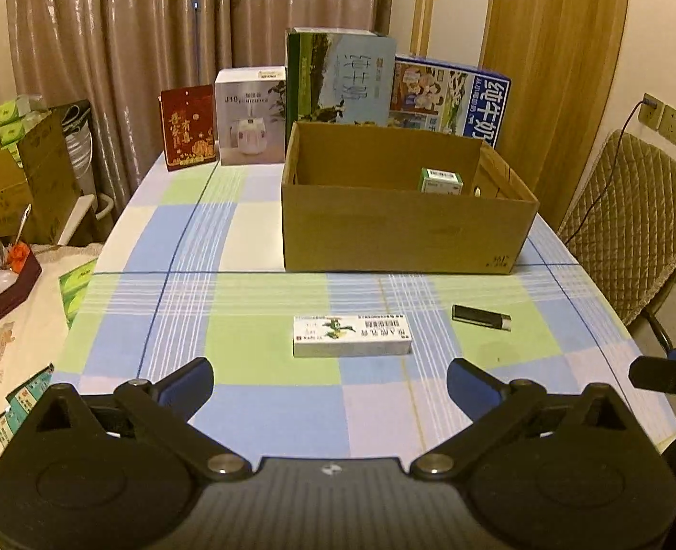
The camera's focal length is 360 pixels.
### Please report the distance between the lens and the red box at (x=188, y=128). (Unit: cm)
61.0

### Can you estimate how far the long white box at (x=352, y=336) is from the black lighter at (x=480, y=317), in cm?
17.3

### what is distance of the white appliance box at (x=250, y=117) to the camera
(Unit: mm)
614

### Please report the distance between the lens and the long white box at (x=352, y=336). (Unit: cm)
36.5

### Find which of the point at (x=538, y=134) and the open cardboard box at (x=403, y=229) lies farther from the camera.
point at (x=538, y=134)

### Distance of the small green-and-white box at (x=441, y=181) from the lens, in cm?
45.0

